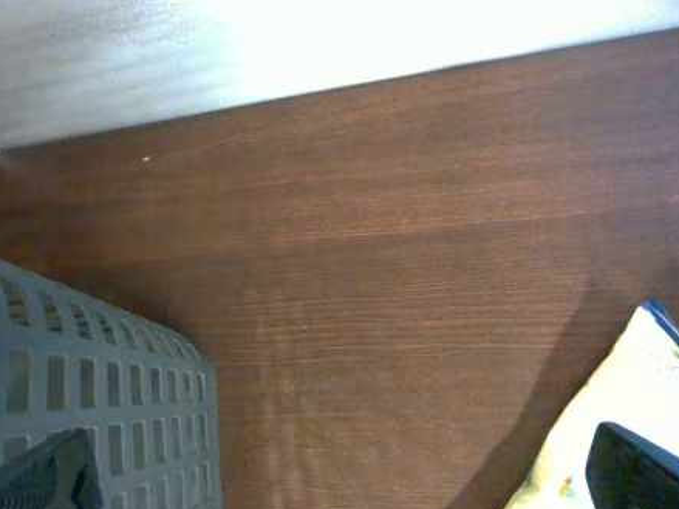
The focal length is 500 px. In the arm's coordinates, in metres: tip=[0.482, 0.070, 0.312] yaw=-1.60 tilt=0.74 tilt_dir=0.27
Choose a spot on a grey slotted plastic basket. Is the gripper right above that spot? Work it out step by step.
Grey slotted plastic basket: pixel (90, 368)
Spot straight below the gripper: (448, 415)
Gap right in the image ≈ -0.188 m
Gap up in the image ≈ 0.027 m
Image right, in the arm's axes = (cos(yaw), sin(yaw)) = (cos(-1.60), sin(-1.60)) = (-0.029, -1.000)
Image up, in the arm's axes = (-sin(yaw), cos(yaw)) = (1.000, -0.029)
Move = gap right · image right + gap up · image up = -0.188 · (-0.029, -1.000) + 0.027 · (1.000, -0.029) = (0.032, 0.187) m
New position = tip + move = (0.482, 0.070) + (0.032, 0.187) = (0.514, 0.257) m
Length of the move = √(0.032² + 0.187²) = 0.190 m
Lined up (within 0.02 m)? 0.190 ≥ 0.02, so no
